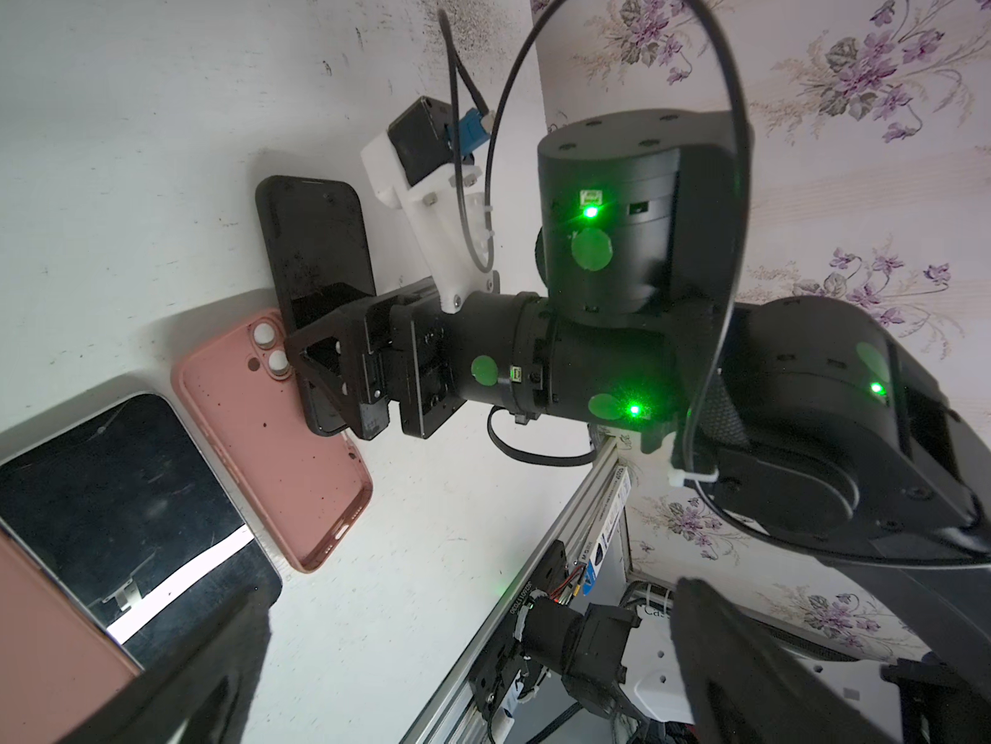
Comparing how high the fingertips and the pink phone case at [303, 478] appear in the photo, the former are lower.
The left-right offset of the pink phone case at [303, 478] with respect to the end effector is 5 inches left.
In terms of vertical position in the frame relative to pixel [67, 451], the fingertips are further down.
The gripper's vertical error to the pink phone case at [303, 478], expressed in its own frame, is 4 inches down.
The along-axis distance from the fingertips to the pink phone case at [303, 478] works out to 6 inches.
